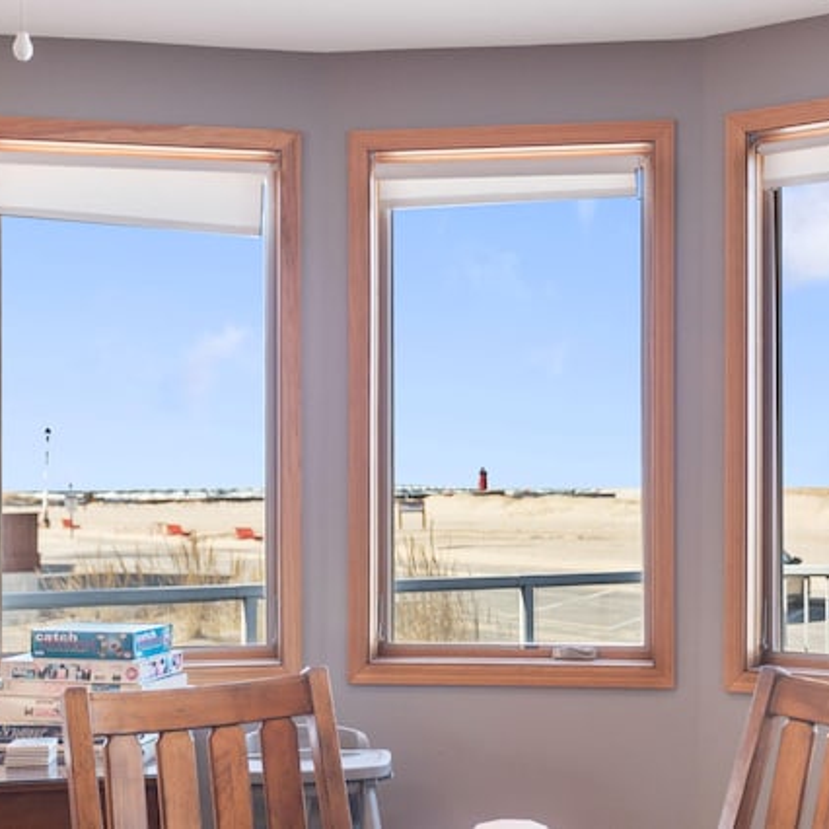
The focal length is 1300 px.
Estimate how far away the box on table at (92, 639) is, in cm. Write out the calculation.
Opposite edges: (29, 640), (173, 642)
Actual size ≈ 33.8 cm
Size in pixels = √((173 − 29)² + (642 − 640)²) = 144 px
Depth = focal length × actual size / size in pixels = 1300 × 33.8 / 144 = 305.1 cm
